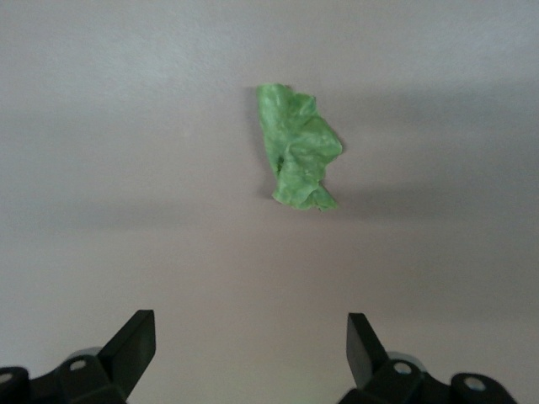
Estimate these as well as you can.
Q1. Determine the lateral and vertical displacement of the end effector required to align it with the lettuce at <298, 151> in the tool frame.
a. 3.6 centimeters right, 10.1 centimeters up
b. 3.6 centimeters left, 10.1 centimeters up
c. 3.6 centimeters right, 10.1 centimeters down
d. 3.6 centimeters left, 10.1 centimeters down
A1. a.

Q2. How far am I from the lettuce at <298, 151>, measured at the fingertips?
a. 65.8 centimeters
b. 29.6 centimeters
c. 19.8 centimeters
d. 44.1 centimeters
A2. c.

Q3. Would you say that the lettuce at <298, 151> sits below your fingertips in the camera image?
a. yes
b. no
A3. b.

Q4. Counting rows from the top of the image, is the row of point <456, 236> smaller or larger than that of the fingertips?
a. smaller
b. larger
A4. a.

